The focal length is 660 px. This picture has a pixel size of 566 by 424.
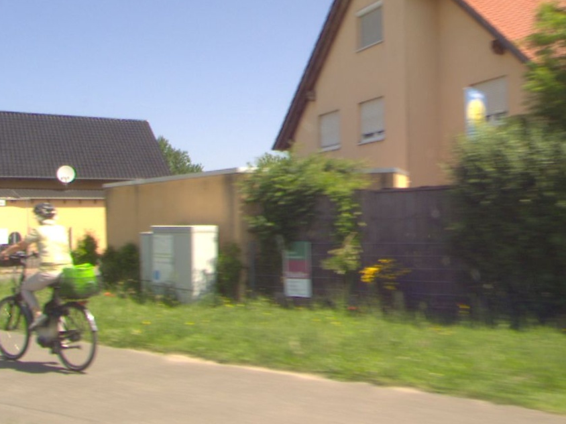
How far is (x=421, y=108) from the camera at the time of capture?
59.6 feet

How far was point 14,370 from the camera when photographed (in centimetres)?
757

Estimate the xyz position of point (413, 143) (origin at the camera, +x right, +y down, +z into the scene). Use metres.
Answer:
(3.65, -1.85, 18.03)

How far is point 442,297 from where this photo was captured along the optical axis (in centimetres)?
1046

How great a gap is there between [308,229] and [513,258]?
4.11m

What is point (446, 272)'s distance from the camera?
34.3 feet

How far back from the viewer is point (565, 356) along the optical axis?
7.21m

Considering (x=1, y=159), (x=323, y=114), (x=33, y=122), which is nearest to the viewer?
(x=323, y=114)

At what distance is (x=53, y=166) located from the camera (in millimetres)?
38691

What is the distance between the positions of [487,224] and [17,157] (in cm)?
3391

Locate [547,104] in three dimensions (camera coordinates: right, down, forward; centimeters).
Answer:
(415, -164, 994)

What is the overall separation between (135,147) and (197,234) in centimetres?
3078

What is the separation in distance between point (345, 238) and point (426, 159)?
748 cm

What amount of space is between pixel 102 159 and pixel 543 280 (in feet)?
114

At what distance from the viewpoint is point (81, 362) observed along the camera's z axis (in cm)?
760

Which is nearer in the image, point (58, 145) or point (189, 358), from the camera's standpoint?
point (189, 358)

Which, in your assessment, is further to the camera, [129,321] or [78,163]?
[78,163]

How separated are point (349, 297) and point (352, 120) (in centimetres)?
998

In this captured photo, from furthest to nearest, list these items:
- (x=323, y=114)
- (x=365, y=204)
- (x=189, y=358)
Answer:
(x=323, y=114), (x=365, y=204), (x=189, y=358)

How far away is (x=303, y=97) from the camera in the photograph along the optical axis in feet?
75.9

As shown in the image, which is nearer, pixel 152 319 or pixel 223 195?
pixel 152 319

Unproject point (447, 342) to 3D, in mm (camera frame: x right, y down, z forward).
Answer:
(1930, 1470, 7492)

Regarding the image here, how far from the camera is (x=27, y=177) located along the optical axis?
3786cm
